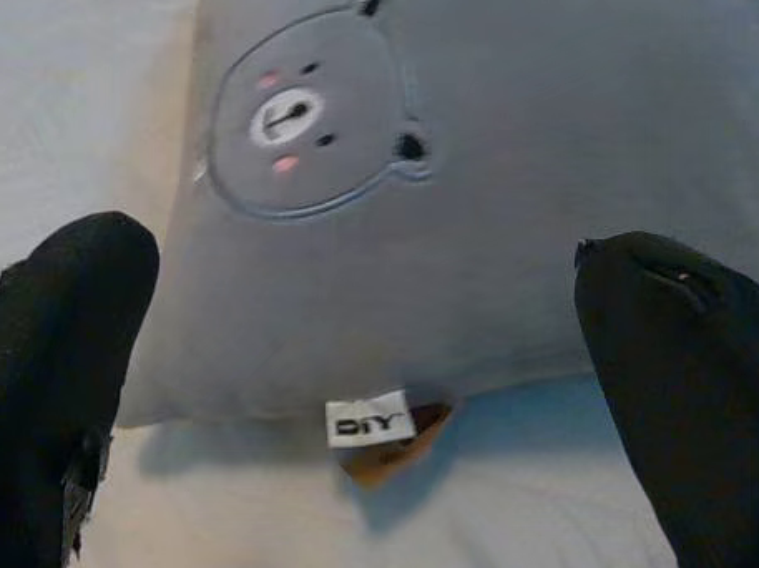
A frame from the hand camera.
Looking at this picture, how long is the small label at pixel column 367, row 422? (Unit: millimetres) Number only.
25

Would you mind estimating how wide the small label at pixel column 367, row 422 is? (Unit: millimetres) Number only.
13

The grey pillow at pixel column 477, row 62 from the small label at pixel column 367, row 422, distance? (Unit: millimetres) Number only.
110

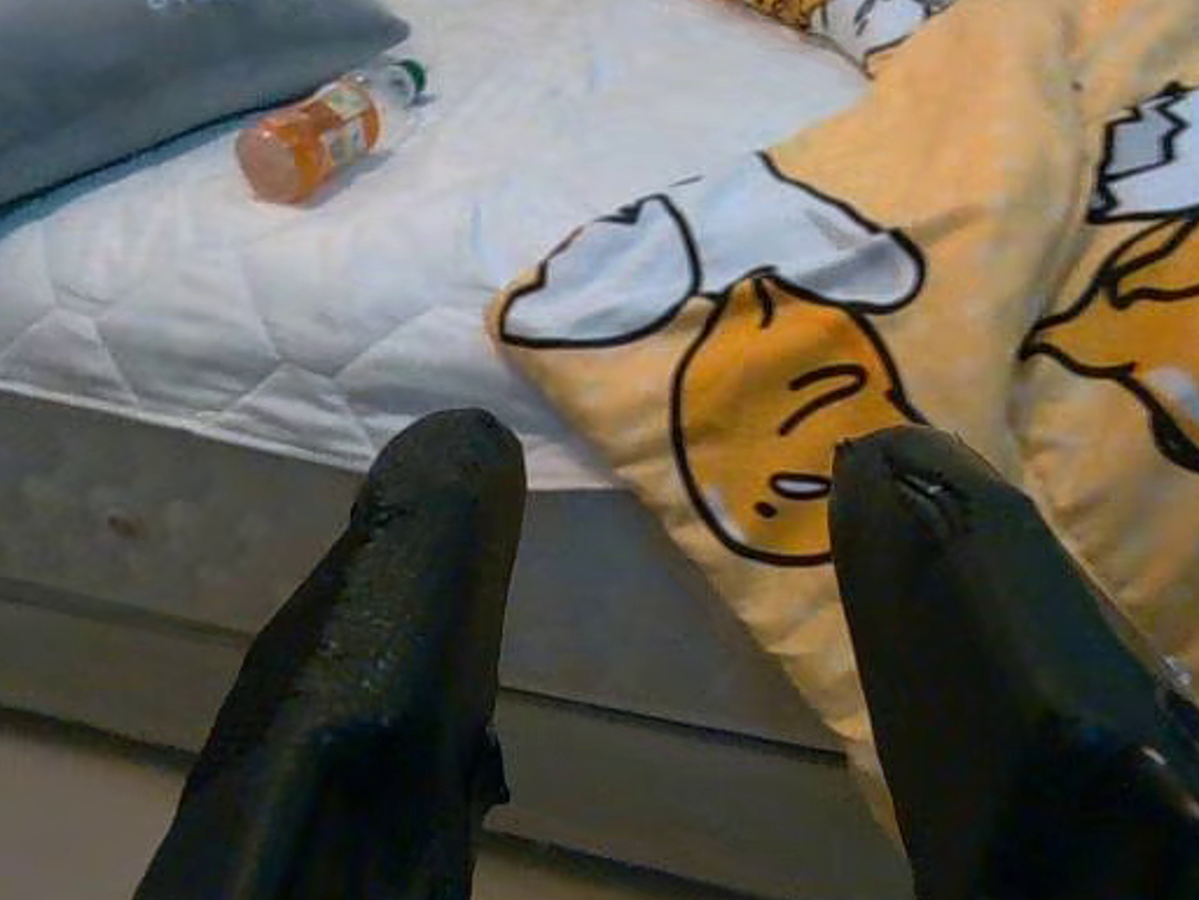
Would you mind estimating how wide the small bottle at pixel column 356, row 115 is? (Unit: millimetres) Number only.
49

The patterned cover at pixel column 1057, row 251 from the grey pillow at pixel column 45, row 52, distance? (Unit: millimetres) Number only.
646

